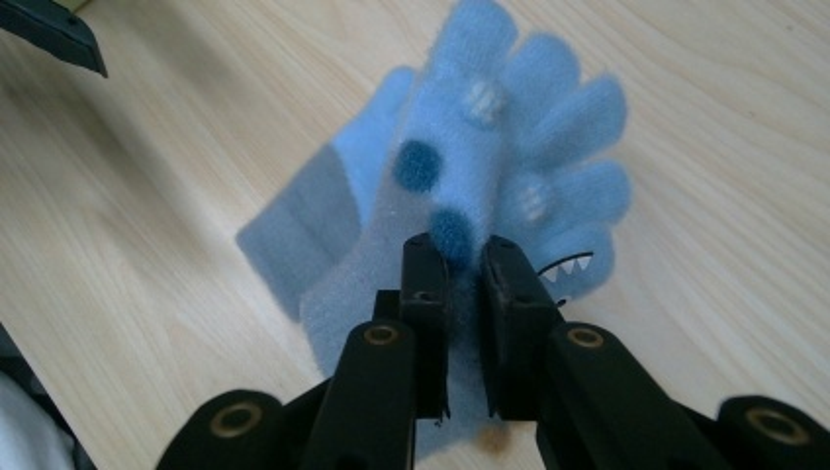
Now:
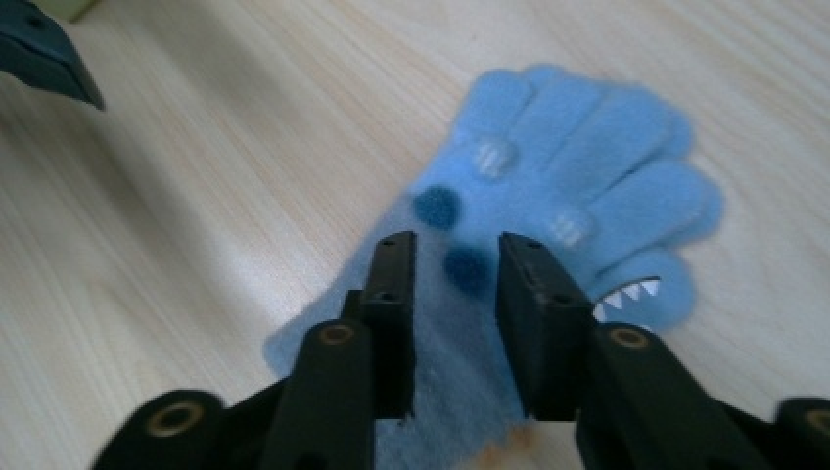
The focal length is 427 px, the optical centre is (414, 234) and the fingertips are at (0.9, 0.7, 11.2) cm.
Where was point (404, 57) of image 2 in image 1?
[316, 58]
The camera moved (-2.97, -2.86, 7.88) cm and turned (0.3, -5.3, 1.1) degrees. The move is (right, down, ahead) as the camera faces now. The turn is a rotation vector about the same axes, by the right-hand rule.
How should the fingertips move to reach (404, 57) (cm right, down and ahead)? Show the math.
Same point in image 1: (316, 58)
Lens distortion: small
With the camera's turn undone = (316, 58) rotated by (-0.3, 5.3, -1.1) degrees = (354, 65)
Disparity in x = 354 - 404 = -50 px
Pixels from centre = 354 - 414 = -60 px
Depth = (focal length * move right - pixels from centre * move ahead) / disparity = (427 * (-2.97) - (-60) * 7.88) / (-50) = (-1268.19 - (-472.8)) / (-50) = -795.39 / (-50) = 15.9 cm
Right of the camera = (x - centre x) * depth / focal length = (404 - 414) * 15.9 / 427 = -0.4 cm
Down from the camera = (y - centre y) * depth / focal length = (57 - 234) * 15.9 / 427 = -6.6 cm
From the fingertips = (right, down, depth) - fingertips = (-0.4, -6.6, 15.9) - (0.9, 0.7, 11.2) = (-1.3, -7.3, 4.7) cm
Is that point where the fingertips would close? no
